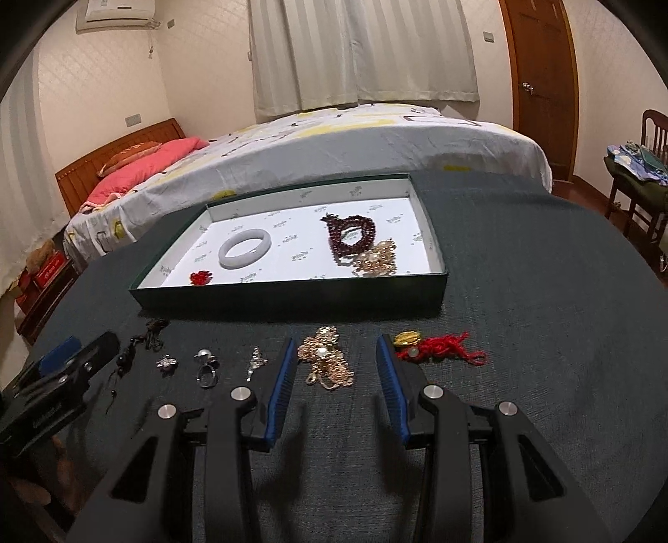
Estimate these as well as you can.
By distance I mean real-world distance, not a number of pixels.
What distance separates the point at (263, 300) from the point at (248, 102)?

2117 millimetres

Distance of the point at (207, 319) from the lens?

219 millimetres

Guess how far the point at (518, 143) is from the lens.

419 millimetres

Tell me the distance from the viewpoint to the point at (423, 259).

230 millimetres

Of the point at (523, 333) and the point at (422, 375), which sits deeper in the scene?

the point at (523, 333)

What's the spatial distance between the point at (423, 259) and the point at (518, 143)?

495 millimetres

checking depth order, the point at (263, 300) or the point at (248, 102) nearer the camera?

the point at (263, 300)

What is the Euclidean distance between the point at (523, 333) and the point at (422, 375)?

123 millimetres

